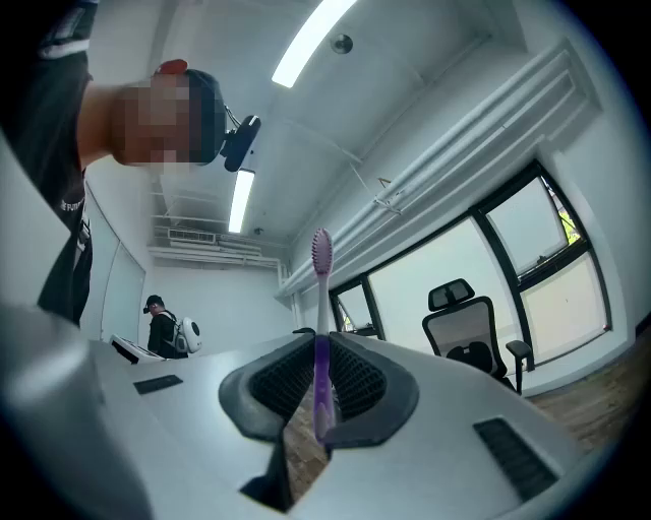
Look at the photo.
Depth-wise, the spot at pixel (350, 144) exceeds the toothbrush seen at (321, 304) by 1.81 m.
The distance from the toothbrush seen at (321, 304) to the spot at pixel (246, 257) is 3.37 m.
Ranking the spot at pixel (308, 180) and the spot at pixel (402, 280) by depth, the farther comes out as the spot at pixel (308, 180).
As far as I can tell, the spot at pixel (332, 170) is 2.33 m from the camera.
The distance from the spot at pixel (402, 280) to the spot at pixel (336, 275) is 1.05 m.
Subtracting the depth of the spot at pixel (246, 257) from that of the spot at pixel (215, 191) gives -0.92 m.
